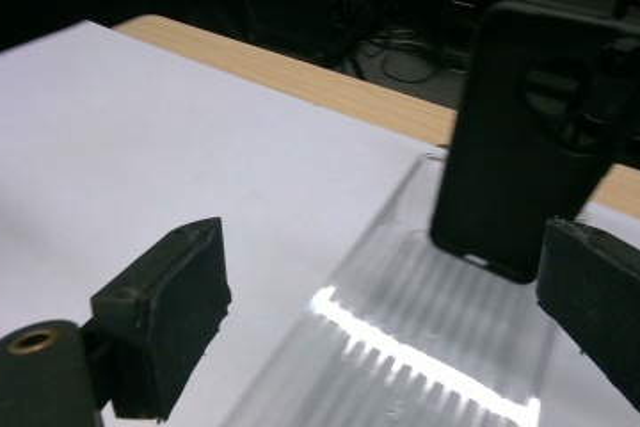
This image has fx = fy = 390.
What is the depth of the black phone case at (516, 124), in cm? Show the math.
Real size ≈ 7.8 cm
Edges: (463, 100), (609, 166)
Size in the image = √((609 - 463)² + (166 - 100)²) = 160 px
Distance = focal length · real size / size in the image = 390 · 7.8 / 160 = 19.0 cm
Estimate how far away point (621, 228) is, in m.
0.298
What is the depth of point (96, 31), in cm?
52.7
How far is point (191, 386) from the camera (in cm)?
22.2
